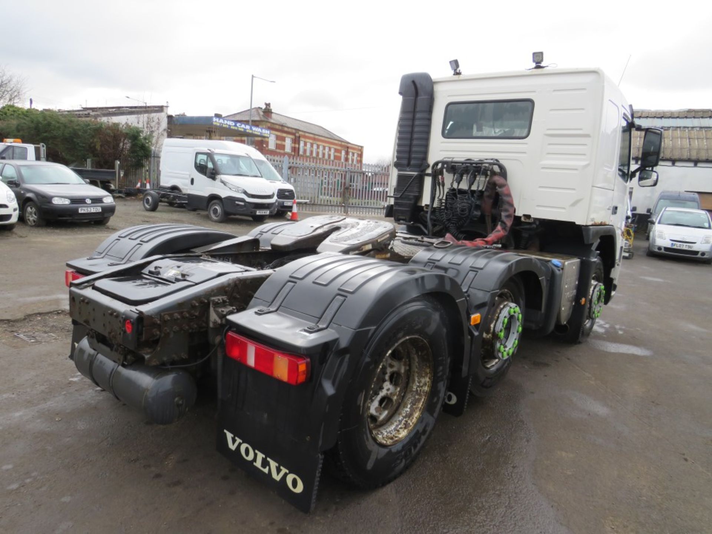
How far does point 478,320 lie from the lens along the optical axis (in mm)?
3064

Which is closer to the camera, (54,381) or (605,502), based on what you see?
(605,502)

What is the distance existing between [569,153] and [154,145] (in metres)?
27.9

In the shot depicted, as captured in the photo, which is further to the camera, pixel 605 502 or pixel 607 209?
pixel 607 209

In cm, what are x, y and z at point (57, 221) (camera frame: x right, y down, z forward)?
(-728, -110, 1172)

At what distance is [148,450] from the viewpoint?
2791 mm

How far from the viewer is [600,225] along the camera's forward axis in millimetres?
4973

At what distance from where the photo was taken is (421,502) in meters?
2.48

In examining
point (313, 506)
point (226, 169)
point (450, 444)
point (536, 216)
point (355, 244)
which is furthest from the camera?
point (226, 169)

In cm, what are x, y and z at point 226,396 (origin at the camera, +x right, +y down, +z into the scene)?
(-63, 63, 235)

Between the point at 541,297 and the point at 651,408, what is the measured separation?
1.22 meters

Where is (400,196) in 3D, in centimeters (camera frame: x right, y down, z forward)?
(50, -78, 536)

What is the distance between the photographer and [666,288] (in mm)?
9992

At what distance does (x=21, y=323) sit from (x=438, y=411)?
418 cm

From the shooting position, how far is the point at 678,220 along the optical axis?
15.6 metres

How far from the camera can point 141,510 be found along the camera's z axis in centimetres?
229

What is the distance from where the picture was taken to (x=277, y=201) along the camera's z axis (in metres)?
15.3

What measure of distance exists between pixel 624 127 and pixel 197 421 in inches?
207

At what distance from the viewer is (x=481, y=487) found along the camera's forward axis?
104 inches

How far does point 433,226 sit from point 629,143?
2590 millimetres

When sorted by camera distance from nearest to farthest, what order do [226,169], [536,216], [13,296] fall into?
[536,216], [13,296], [226,169]

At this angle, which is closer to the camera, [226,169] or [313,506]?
[313,506]

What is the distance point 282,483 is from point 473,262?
200 centimetres
